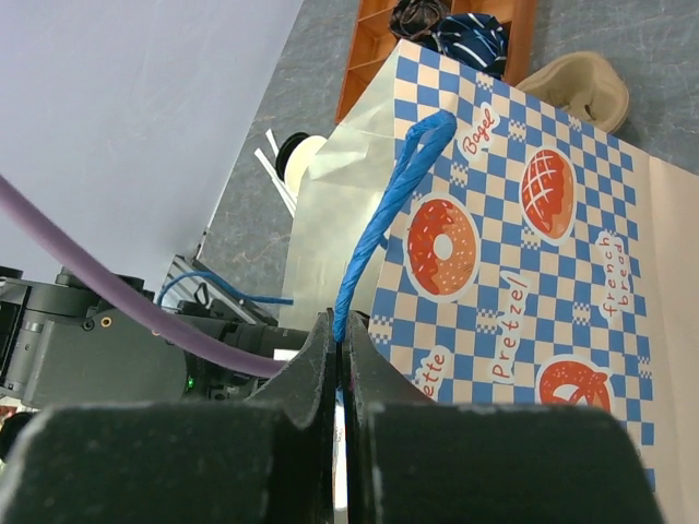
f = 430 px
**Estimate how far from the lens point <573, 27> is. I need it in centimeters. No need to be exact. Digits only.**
48

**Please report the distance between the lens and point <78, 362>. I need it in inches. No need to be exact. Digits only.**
7

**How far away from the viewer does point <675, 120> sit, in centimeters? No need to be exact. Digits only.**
40

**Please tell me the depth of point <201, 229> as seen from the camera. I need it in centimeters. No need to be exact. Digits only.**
96

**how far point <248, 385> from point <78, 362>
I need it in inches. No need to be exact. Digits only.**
4

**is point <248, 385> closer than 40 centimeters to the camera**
yes

